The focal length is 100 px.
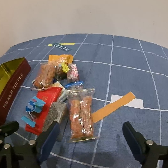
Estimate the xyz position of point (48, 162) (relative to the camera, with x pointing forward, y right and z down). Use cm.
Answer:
(12.1, -6.7, 13.5)

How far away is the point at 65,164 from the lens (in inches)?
4.68

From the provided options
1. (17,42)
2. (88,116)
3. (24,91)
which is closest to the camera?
(88,116)

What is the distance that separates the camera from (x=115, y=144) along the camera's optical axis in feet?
0.440

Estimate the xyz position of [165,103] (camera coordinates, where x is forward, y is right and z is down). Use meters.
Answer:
(0.166, 0.193, 0.040)

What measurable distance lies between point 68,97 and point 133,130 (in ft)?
0.449

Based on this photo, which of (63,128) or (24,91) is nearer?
(63,128)

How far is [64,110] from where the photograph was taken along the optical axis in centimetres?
15.6

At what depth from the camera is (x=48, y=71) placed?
0.224 meters

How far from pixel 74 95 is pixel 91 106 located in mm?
40

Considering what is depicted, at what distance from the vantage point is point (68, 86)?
21.1 centimetres

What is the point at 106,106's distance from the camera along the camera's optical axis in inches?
7.26

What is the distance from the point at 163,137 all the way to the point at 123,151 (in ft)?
0.298

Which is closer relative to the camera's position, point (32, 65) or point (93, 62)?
point (93, 62)

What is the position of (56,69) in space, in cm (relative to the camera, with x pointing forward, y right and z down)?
(23.6, -7.0, -3.8)

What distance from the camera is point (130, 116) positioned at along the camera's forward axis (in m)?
0.164

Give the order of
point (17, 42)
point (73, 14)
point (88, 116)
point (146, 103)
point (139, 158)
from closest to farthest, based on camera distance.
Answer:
point (139, 158)
point (88, 116)
point (146, 103)
point (73, 14)
point (17, 42)

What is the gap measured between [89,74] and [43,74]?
0.116 metres

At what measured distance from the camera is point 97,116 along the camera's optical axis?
6.83 inches

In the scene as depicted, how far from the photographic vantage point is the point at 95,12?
0.361m

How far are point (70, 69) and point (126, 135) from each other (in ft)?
0.598

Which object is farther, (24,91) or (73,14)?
(73,14)

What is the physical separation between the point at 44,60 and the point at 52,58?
0.244 ft
